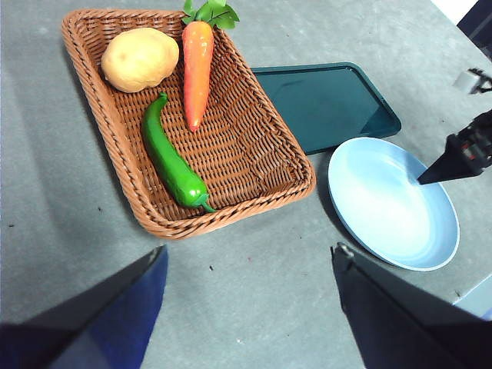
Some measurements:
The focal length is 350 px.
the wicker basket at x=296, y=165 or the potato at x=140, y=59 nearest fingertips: wicker basket
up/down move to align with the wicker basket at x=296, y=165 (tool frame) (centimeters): down by 4.4
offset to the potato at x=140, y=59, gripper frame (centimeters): left by 12.3; up by 6.6; forward by 29.7
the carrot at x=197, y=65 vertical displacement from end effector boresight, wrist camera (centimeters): up by 5.9
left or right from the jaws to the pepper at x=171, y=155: left
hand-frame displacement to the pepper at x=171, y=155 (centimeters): left by 8.2; down by 2.5; forward by 22.9
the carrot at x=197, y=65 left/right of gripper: left
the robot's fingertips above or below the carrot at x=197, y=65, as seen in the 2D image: below
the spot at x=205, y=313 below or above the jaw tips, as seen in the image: below
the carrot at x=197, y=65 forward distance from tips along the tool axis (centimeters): 32.9
